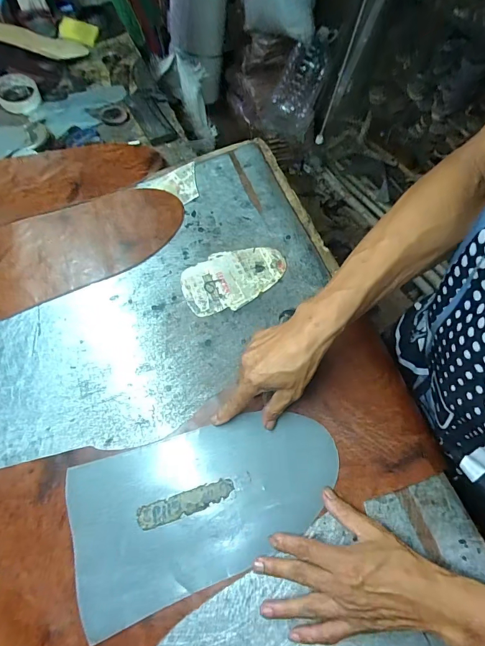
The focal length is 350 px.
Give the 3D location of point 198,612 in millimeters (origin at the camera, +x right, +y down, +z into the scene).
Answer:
(-45, 293, 355)

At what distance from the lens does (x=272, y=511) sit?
0.390m

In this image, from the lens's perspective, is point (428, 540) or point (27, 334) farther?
point (27, 334)

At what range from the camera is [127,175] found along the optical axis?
0.621 metres

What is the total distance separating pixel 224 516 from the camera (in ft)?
1.276

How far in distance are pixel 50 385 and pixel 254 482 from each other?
0.952 feet

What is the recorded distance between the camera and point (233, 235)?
550 millimetres

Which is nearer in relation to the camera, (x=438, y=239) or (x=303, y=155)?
(x=438, y=239)

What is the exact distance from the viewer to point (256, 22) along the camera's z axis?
168.8 cm

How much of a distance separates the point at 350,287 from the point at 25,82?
0.856 metres

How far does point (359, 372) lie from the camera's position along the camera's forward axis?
17.46 inches

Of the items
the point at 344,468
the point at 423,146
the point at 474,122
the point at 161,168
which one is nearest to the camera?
the point at 344,468

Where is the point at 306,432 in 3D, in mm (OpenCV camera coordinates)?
(77, 131, 423)

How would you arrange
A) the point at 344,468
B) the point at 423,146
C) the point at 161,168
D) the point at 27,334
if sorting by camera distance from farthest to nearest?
the point at 423,146, the point at 161,168, the point at 27,334, the point at 344,468

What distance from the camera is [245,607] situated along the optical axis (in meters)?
0.356

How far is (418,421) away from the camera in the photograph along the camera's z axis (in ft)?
1.403

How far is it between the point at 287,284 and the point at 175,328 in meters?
0.172

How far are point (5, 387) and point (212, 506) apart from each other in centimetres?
31.3

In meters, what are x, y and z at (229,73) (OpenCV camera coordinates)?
(-0.069, -1.299, 1.857)

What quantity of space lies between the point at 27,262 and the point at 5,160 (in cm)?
25.5

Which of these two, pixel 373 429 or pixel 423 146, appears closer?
pixel 373 429

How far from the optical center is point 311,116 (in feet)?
5.465

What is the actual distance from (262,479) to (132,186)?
50.0 cm
